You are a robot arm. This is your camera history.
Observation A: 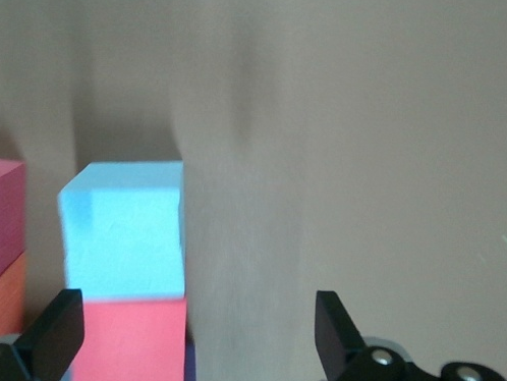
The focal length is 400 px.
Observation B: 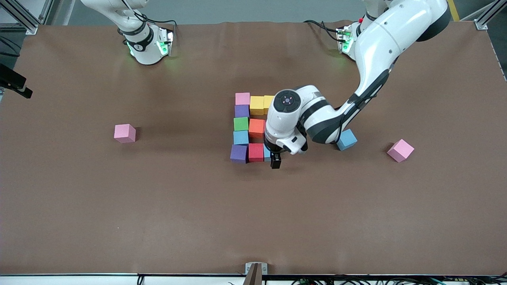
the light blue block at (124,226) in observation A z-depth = 18.9 centimetres
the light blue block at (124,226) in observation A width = 5.7 centimetres
